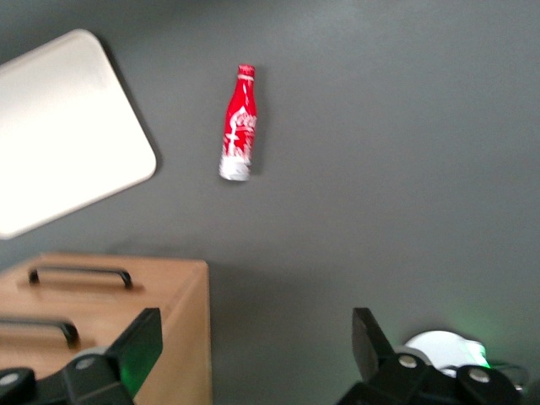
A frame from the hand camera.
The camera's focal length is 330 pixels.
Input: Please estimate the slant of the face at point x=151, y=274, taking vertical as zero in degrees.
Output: 3
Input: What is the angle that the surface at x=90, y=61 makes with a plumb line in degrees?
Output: 89
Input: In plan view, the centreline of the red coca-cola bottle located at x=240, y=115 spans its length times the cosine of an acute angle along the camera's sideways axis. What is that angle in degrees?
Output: 83
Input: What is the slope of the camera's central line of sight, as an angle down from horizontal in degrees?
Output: 76
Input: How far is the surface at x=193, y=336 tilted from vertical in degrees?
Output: 4
